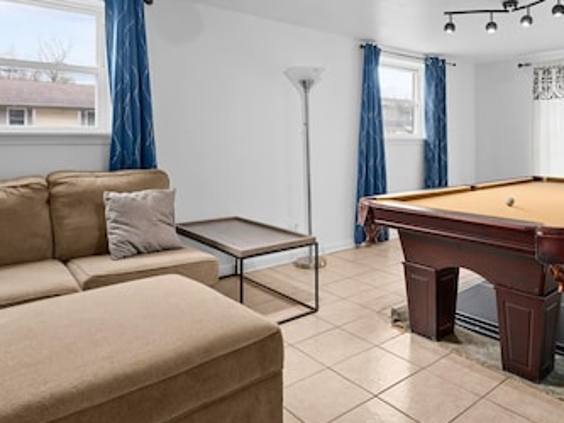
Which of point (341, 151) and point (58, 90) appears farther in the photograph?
point (341, 151)

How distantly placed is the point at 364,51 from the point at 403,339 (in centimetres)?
330

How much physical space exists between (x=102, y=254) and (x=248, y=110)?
1763 millimetres

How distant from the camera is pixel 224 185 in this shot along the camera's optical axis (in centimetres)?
428

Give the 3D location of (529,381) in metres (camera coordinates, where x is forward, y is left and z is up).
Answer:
(2.20, -1.27, -0.87)

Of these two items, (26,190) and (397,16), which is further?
(397,16)

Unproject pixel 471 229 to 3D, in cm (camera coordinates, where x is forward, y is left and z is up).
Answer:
(213, -95, -9)

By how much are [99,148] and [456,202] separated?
267 cm

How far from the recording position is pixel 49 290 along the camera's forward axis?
2.61 m

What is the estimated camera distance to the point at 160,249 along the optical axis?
327 cm

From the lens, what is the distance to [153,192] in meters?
3.39

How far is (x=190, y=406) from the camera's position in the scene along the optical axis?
1671 mm

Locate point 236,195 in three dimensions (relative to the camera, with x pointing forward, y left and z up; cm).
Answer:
(435, 38, 18)

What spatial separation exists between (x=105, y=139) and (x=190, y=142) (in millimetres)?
642

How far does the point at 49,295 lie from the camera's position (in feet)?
8.49

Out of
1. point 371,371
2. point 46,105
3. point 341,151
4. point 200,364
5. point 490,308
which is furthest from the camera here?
point 341,151

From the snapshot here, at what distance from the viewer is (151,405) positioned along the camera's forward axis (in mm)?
1587

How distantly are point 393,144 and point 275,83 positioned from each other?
1.88 metres

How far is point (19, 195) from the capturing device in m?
3.19

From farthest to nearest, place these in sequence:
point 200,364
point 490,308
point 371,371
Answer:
point 490,308 → point 371,371 → point 200,364

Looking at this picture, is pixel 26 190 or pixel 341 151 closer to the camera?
pixel 26 190

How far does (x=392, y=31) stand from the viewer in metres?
4.43

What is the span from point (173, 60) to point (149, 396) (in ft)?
9.76
